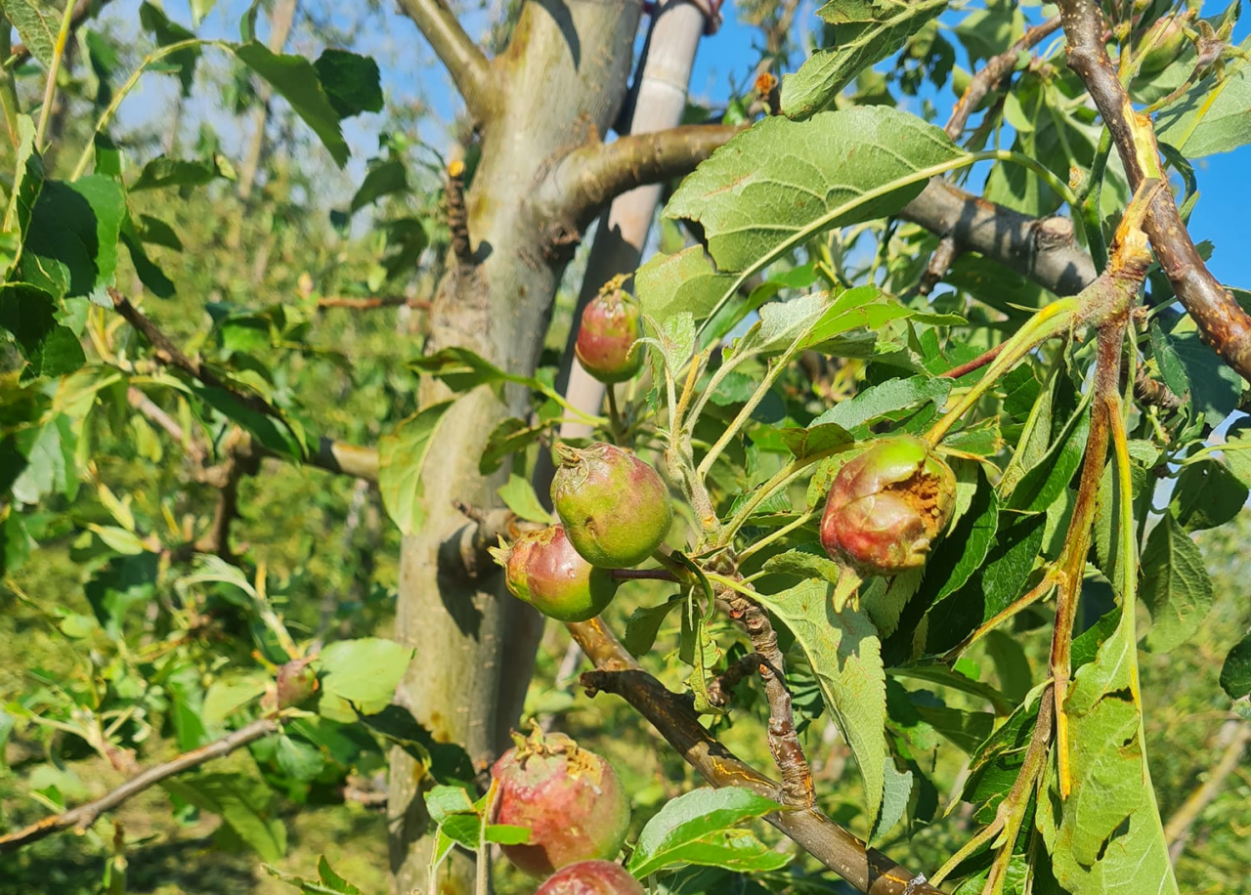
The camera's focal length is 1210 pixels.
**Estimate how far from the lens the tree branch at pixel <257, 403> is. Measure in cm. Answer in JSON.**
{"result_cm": 64.2}

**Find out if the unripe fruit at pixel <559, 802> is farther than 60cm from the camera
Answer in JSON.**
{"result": false}

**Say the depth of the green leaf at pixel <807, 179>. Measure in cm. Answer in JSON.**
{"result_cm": 37.4}

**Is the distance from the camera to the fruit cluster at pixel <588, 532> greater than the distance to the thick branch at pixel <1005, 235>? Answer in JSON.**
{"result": false}

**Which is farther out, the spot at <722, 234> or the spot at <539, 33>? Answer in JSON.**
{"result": "spot at <539, 33>"}

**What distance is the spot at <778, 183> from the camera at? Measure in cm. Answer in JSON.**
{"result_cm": 37.3}

